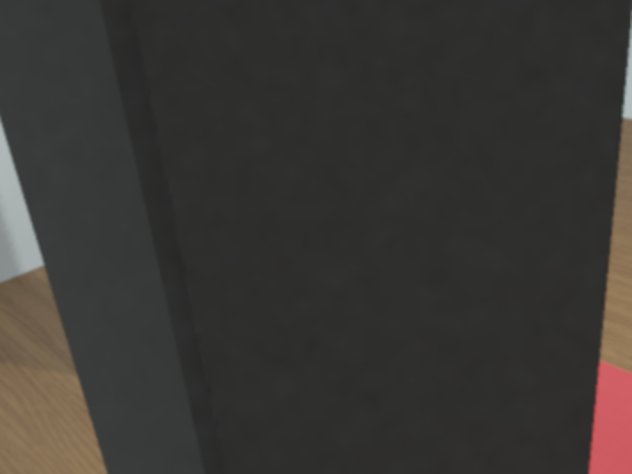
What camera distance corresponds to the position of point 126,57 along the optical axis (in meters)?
0.228

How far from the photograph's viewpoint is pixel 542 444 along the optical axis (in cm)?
38.6

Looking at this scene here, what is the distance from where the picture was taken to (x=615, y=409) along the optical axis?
87.5cm

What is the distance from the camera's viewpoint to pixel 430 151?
28.7 cm
